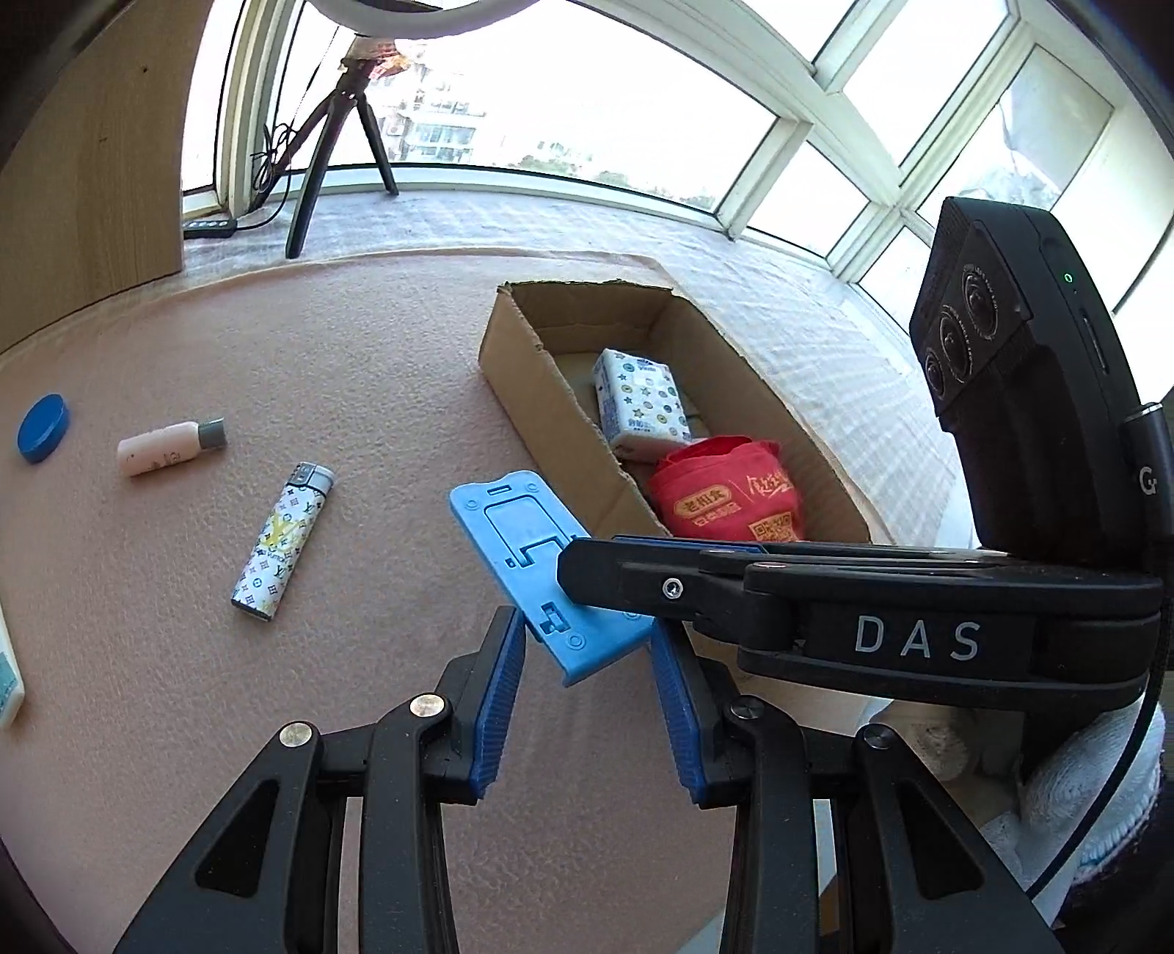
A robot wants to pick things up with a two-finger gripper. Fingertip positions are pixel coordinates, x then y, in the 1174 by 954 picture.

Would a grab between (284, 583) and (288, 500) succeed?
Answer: No

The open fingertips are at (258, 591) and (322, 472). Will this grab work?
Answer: No

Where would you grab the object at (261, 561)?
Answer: [[249, 525], [324, 555]]

